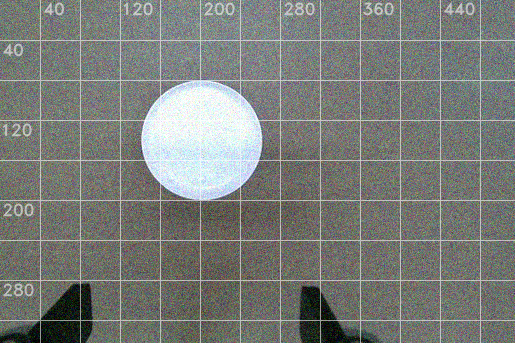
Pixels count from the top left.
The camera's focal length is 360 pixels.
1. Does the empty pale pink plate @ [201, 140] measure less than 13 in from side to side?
yes
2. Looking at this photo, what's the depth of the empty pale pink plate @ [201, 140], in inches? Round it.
22 in
